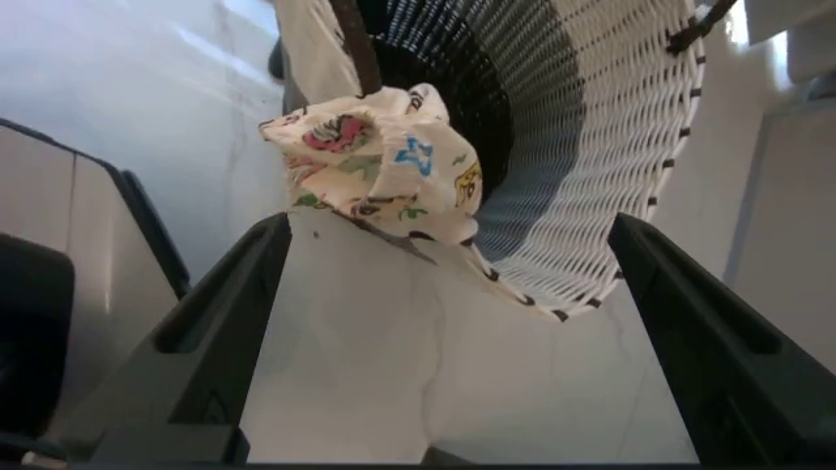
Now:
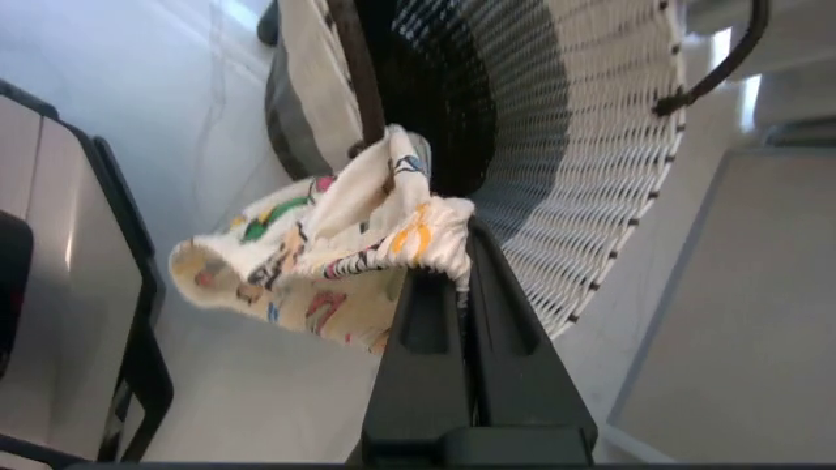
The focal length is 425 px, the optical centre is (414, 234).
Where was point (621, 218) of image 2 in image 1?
[654, 164]
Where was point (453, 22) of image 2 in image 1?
[452, 23]
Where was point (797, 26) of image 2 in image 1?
out of view
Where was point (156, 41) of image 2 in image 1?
[175, 95]
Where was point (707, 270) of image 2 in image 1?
[772, 241]
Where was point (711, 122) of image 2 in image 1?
[743, 88]
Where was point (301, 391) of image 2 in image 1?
[356, 421]
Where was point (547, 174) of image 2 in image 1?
[570, 146]
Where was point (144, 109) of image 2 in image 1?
[171, 159]
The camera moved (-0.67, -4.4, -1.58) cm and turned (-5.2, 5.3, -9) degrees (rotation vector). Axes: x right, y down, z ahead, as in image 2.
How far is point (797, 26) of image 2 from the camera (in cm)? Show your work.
Match in image 1: out of view, so can't triangulate
Depth ≈ 95.6 cm
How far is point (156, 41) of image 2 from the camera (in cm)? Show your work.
Match in image 1: (175, 95)
Lens distortion: small
Without the rotation = (175, 95) rotated by (5.2, -5.3, 9) degrees = (140, -2)
Shift in y = -2 - 41 = -43 px
Pixels from centre = -2 - 234 = -236 px
Depth = (focal length × move down - pixels from centre × move ahead) / shift = (425 × (-4.4) - (-236) × (-1.58)) / (-43) = (-1870 - 372.88) / (-43) = -2242.88 / (-43) = 52.2 cm
